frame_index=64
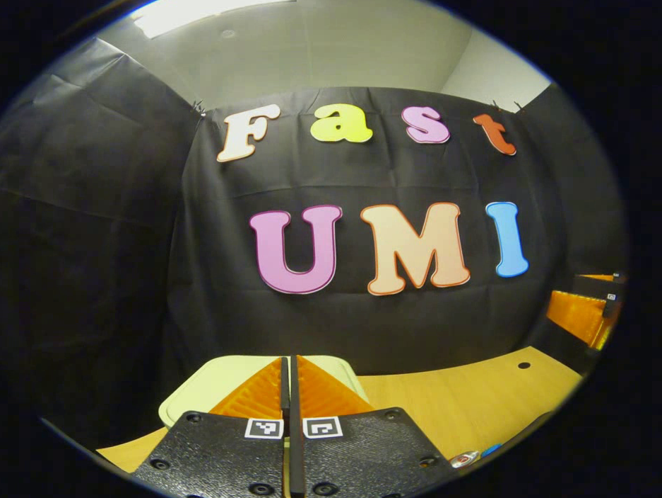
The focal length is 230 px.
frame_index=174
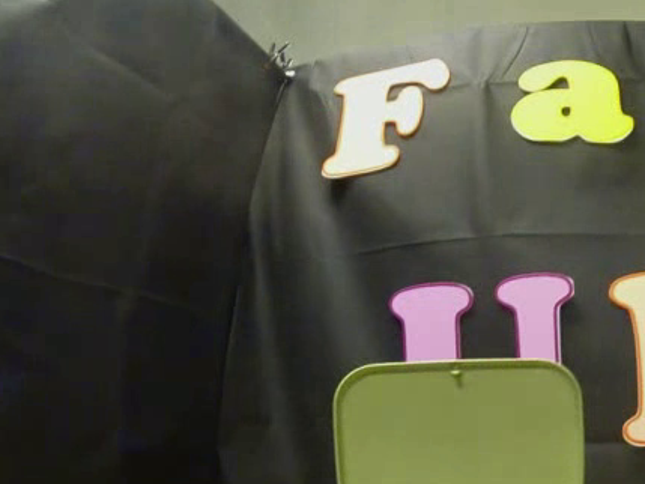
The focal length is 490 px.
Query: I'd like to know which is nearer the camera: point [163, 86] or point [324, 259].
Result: point [163, 86]
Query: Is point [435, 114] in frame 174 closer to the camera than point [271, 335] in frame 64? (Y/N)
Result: N
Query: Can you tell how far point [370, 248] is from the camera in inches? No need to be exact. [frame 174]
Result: 34 inches
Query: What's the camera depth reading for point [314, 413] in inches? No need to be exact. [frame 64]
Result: 3 inches
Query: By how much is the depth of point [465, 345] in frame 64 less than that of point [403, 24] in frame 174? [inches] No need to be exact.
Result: 59 inches
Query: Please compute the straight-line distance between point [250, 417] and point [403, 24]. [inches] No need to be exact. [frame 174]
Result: 81 inches
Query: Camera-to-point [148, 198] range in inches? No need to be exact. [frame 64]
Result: 21 inches
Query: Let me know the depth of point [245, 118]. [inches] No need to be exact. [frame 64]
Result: 30 inches
